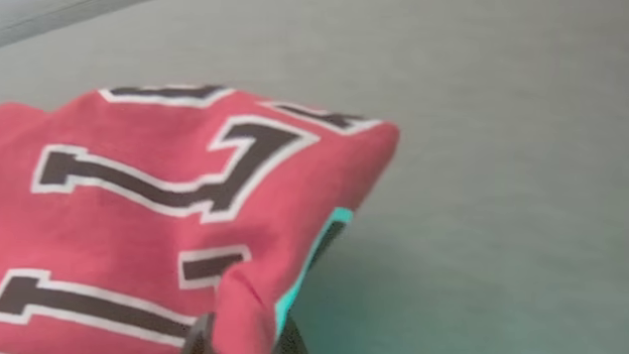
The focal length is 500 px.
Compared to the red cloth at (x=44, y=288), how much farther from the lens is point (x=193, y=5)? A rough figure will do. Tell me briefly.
Point (x=193, y=5) is more remote from the camera than the red cloth at (x=44, y=288) by 8 in.
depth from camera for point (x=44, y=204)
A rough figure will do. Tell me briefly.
Point (x=44, y=204) is at a depth of 4 in.
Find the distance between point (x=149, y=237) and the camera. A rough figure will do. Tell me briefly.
The z-distance from the camera to point (x=149, y=237) is 4 in.
